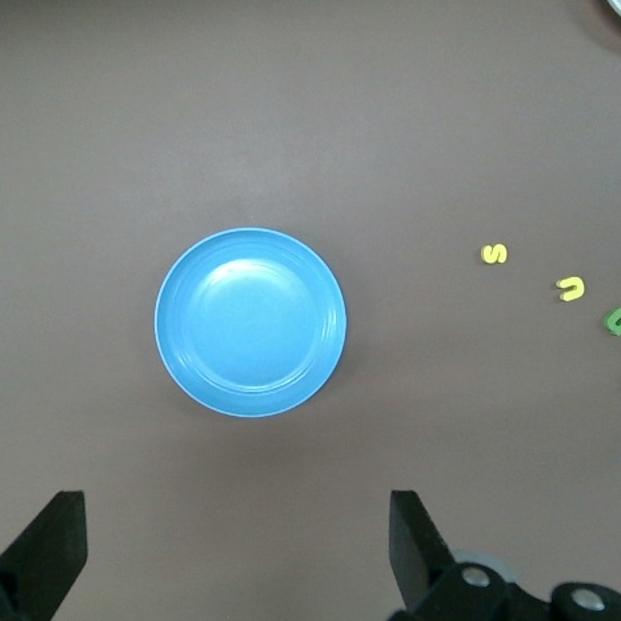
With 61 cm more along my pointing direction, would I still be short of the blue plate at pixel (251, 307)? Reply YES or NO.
NO
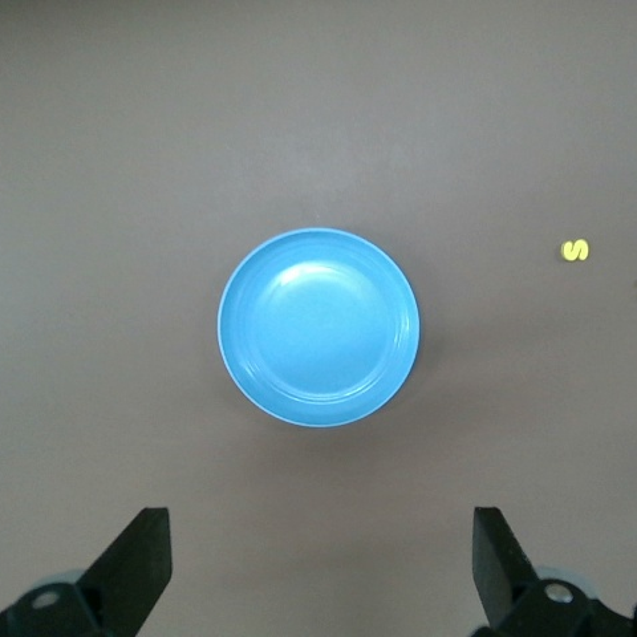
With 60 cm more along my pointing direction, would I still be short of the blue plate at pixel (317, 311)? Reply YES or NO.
NO
